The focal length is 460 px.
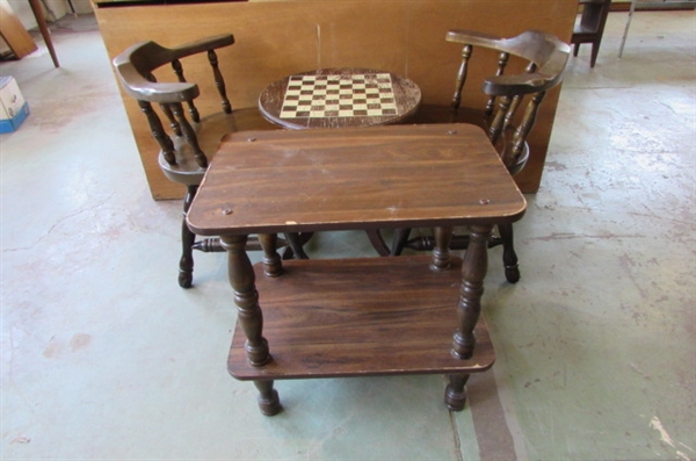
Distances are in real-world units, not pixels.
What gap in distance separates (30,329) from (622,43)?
4861mm

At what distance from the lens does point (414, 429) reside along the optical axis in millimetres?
1368

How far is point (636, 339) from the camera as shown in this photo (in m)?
1.61

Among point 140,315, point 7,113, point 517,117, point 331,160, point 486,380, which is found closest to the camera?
point 331,160

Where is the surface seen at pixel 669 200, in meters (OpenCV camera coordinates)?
(1.61, -0.15, 2.31)

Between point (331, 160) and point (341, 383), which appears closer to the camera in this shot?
point (331, 160)

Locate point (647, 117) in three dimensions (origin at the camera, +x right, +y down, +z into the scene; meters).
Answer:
(2.05, -0.77, 3.15)

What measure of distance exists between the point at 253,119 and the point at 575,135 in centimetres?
210

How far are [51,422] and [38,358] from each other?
11.9 inches

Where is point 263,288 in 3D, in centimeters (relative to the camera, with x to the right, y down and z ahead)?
(-28, 19, 154)

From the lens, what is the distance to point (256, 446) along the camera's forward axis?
4.41ft

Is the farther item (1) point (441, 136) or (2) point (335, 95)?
(2) point (335, 95)

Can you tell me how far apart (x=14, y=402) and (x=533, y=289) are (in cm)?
186

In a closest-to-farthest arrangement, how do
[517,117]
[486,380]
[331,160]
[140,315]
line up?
[331,160]
[486,380]
[140,315]
[517,117]

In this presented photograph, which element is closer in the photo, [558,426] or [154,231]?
[558,426]

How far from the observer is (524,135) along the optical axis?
59.9 inches

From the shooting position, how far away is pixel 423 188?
107 cm

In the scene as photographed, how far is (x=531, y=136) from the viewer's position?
222cm

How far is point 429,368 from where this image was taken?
4.16 ft

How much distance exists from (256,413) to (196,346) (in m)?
0.37

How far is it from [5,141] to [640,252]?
3781 mm

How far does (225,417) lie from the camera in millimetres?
1421

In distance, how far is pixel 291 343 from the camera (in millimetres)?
1346
